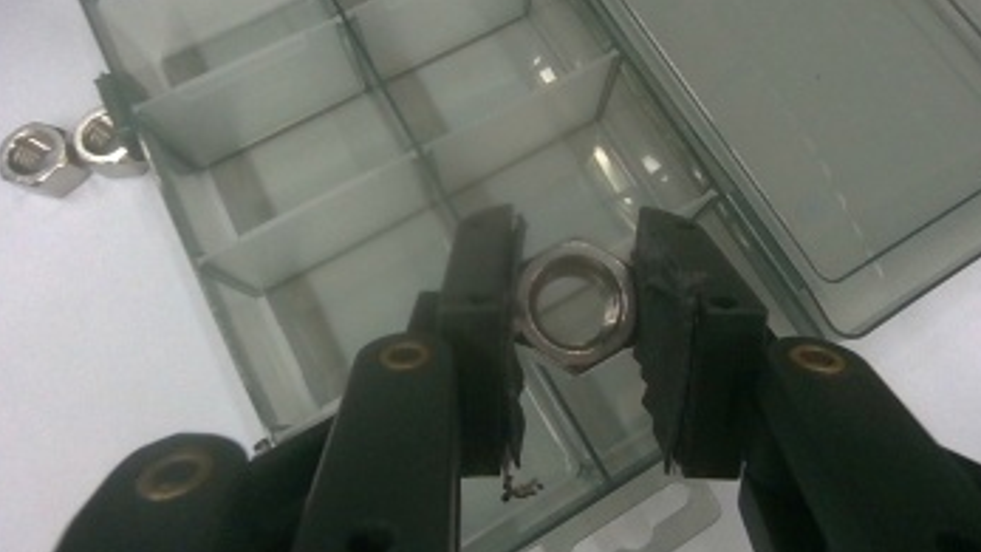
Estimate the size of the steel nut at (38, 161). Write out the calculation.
Physical size: about 2.3 cm
Edges: (19, 132), (61, 196)
Size in the image = sqrt((61 - 19)^2 + (196 - 132)^2) = 77 px
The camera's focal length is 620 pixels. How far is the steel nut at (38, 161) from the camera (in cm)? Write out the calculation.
Distance = focal length * physical size / size in the image = 620 * 2.3 / 77 = 18.5 cm
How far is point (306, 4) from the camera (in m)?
0.22
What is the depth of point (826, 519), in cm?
5.4
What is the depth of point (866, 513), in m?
0.05
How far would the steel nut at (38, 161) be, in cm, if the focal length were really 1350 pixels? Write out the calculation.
Distance = focal length * physical size / size in the image = 1350 * 2.3 / 77 = 40.3 cm
